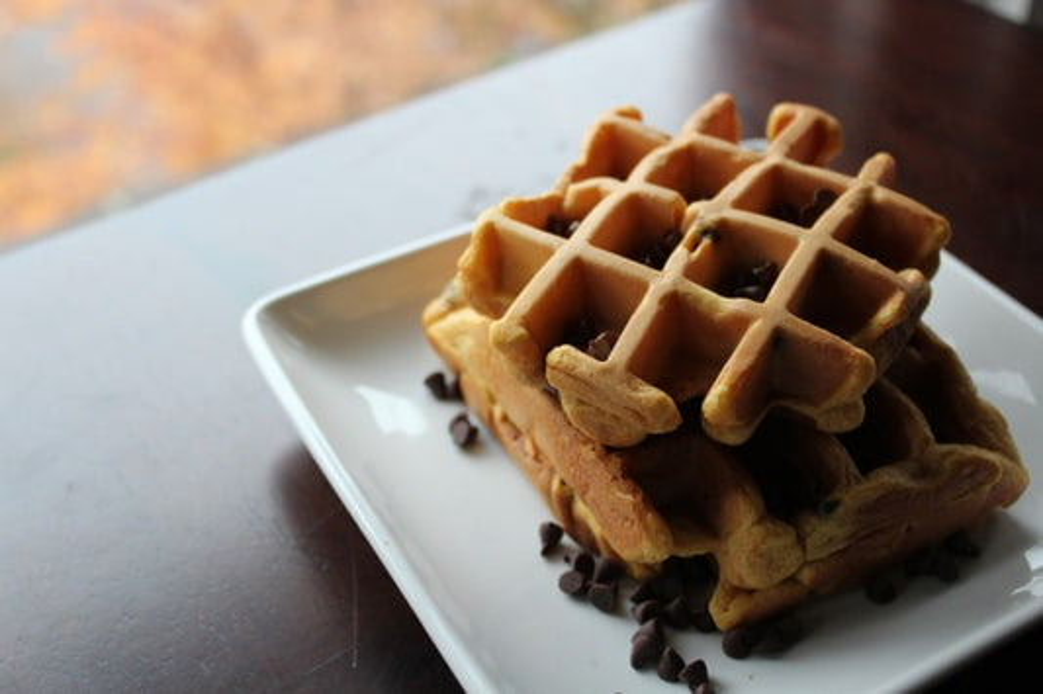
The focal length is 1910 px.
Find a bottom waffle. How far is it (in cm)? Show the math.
Position in the image: (764, 481)
Endpoints: (499, 440), (1010, 499)
Apparent size = sqrt((1010 - 499)^2 + (499 - 440)^2) = 514 px
Actual size: about 10.8 cm
Depth = focal length * actual size / apparent size = 1910 * 10.8 / 514 = 40.1 cm
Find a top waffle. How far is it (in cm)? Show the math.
Position in the image: (707, 274)
Endpoints: (464, 290), (938, 259)
Apparent size = sqrt((938 - 464)^2 + (290 - 259)^2) = 475 px
Actual size: about 10.2 cm
Depth = focal length * actual size / apparent size = 1910 * 10.2 / 475 = 41.0 cm
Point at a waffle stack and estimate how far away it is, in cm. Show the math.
Position in the image: (725, 358)
Endpoints: (484, 217), (989, 511)
Apparent size = sqrt((989 - 484)^2 + (511 - 217)^2) = 584 px
Actual size: about 12.3 cm
Depth = focal length * actual size / apparent size = 1910 * 12.3 / 584 = 40.2 cm
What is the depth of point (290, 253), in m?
0.54
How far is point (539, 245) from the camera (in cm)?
41.6
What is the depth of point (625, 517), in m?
0.39
